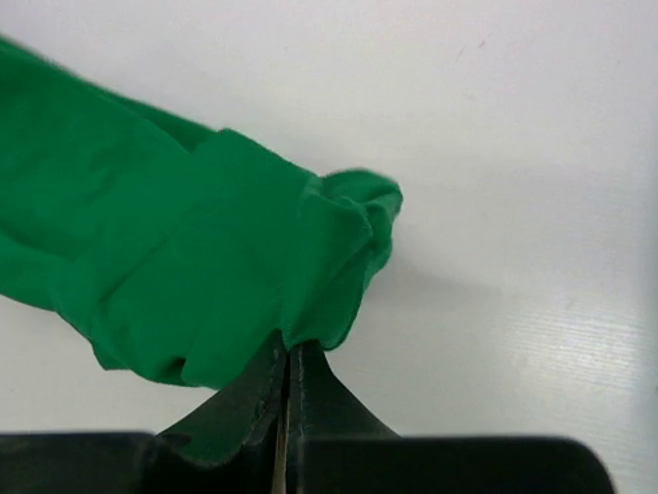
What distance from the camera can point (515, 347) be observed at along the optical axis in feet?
1.330

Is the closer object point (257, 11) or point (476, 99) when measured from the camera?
point (476, 99)

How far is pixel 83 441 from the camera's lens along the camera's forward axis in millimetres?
33

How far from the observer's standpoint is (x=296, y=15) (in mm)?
524

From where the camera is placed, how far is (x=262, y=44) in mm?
526

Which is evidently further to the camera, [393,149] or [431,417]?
[393,149]

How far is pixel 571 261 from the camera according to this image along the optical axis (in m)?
0.410

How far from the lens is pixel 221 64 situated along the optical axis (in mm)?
532

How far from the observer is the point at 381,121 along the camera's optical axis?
476 millimetres

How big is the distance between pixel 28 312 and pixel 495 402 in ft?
1.469

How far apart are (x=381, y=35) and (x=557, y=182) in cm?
20.7

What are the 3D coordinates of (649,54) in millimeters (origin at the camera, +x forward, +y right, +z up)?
(435, 256, 154)

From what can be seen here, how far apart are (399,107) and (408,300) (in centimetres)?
17.2

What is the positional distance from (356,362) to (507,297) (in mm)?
130

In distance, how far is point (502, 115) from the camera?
451 millimetres

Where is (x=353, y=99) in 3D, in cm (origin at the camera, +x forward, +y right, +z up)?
(48.8, 2.2, 13.3)
